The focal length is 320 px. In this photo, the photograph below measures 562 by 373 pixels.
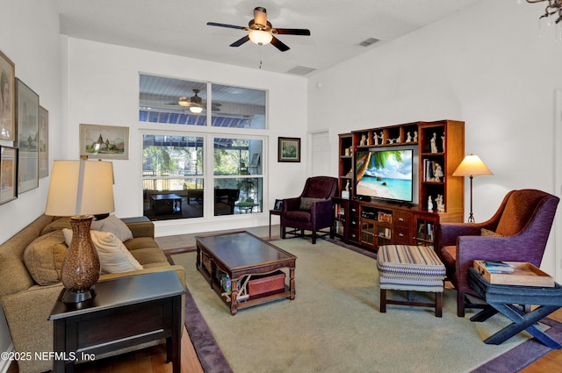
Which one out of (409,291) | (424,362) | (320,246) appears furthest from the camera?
(320,246)

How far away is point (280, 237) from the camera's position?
216 inches

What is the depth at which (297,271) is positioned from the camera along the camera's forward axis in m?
3.76

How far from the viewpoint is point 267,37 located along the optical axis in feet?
12.1

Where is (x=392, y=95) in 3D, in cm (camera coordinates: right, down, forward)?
(177, -146, 505)

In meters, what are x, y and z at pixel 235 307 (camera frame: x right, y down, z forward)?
(-0.39, 1.04, 2.71)

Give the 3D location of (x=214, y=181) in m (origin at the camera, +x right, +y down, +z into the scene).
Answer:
(-1.32, -0.10, 6.28)

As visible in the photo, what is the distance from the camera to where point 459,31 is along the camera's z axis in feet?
13.3

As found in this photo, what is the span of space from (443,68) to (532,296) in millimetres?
3147

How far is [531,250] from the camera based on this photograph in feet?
8.56

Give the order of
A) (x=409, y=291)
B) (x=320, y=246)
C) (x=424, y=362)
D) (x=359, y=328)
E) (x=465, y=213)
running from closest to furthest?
(x=424, y=362)
(x=359, y=328)
(x=409, y=291)
(x=465, y=213)
(x=320, y=246)

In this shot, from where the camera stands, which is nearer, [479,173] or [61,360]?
[61,360]

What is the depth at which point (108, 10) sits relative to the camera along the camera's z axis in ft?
13.5

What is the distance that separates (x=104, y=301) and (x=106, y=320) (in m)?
0.10

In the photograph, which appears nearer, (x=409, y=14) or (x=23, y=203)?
(x=23, y=203)

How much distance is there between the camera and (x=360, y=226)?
4941 mm

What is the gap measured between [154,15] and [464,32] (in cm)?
402

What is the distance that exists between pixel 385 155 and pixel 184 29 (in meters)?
3.50

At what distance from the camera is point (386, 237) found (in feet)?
14.8

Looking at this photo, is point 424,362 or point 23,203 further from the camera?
point 23,203

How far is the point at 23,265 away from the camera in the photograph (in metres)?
1.87

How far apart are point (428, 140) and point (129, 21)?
4405 mm

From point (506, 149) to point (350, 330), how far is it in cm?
274
